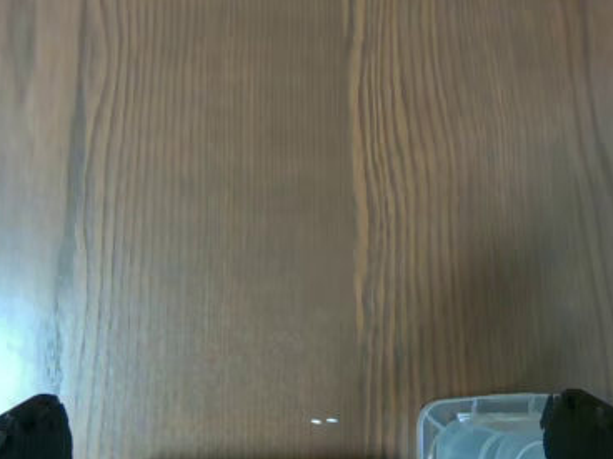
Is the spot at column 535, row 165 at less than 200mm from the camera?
No
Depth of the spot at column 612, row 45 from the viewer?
Around 474mm
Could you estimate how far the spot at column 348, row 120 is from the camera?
Around 405mm
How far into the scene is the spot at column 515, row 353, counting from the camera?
Around 400mm
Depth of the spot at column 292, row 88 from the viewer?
Around 400mm
